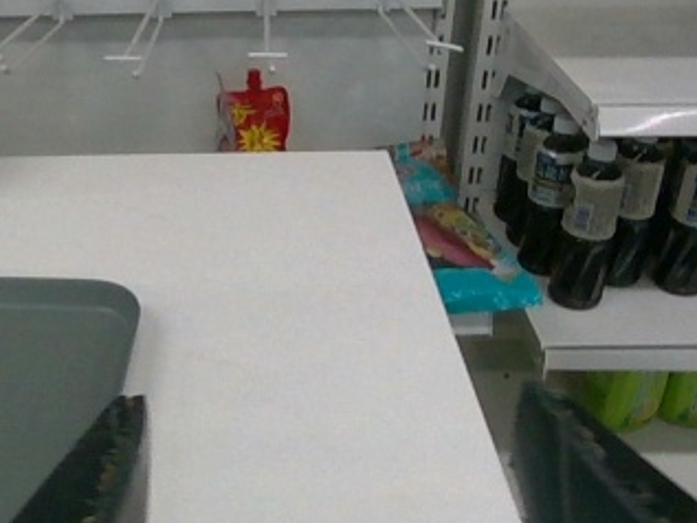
Operator: which one is more distant point 465,245 or point 473,440
[A] point 465,245
[B] point 473,440
Robot: [A] point 465,245
Operator: Given 30 in, is point 187,381 nearer the camera than that?
[A] Yes
[B] No
Robot: [A] Yes
Operator: How far from the camera would you say point 405,330 is?
[A] 21.5 in
[B] 9.9 in
Robot: [A] 21.5 in
